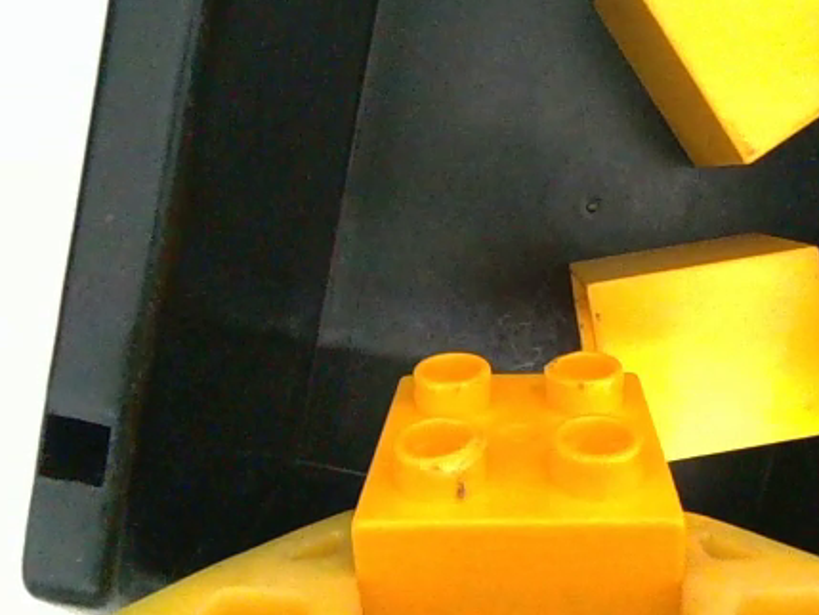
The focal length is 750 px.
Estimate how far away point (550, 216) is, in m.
0.151
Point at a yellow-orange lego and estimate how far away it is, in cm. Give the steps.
Pixel: (516, 549)
Opposite edges: (354, 540), (684, 540)
Size in the image = 684 - 354 = 330 px
Physical size ≈ 3.0 cm
Distance = focal length × physical size / size in the image = 750 × 3.0 / 330 = 6.8 cm
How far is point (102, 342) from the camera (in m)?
0.076
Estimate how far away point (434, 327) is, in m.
0.153
